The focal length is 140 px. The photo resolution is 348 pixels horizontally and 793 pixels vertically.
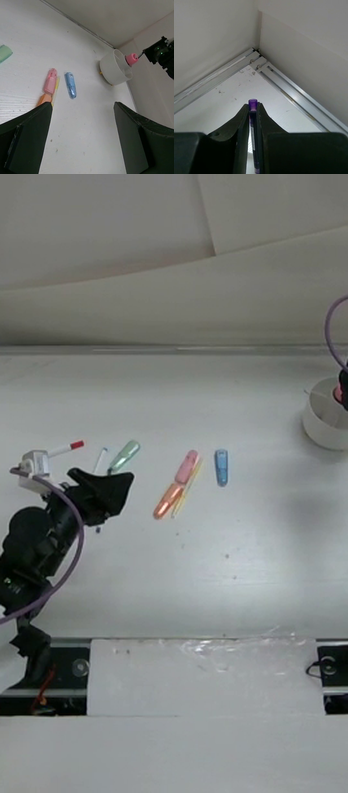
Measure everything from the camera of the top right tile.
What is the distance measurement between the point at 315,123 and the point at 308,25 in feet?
0.70

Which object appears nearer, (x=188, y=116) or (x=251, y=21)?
(x=188, y=116)

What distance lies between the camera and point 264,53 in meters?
0.45

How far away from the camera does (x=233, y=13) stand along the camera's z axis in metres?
0.31

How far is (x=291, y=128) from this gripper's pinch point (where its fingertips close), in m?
0.20

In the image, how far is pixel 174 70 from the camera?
30.5 cm

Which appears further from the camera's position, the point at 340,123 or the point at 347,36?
the point at 340,123

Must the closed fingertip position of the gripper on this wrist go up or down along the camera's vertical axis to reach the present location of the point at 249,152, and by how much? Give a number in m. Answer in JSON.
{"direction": "down", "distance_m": 0.111}

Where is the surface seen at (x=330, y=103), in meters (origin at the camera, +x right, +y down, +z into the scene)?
(0.171, 0.041, 0.356)

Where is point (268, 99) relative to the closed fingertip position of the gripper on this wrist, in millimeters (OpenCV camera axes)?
(26, 11, 202)

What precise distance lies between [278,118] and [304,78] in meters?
0.13

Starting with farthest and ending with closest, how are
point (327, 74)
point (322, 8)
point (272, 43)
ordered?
point (272, 43)
point (327, 74)
point (322, 8)

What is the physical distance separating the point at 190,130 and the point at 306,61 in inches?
11.96

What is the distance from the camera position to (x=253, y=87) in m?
0.37

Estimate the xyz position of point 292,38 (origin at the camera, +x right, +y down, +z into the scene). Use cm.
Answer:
(7.1, -10.9, 32.2)

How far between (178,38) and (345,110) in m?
0.38

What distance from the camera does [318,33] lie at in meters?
0.27

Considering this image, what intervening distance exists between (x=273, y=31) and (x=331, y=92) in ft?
0.67

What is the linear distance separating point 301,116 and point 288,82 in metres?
0.11

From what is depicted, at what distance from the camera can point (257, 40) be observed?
0.44 m

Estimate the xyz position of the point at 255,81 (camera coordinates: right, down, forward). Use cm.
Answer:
(-1.5, -1.4, 37.7)

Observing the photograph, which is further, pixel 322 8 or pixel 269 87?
pixel 269 87

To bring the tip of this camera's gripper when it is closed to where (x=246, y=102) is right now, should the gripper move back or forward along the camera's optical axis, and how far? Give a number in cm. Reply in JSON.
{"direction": "forward", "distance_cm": 19.7}

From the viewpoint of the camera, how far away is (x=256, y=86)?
0.37 metres

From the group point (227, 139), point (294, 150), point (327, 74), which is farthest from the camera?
point (327, 74)

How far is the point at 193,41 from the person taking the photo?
0.29 metres

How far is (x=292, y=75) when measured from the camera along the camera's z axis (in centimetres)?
40.2
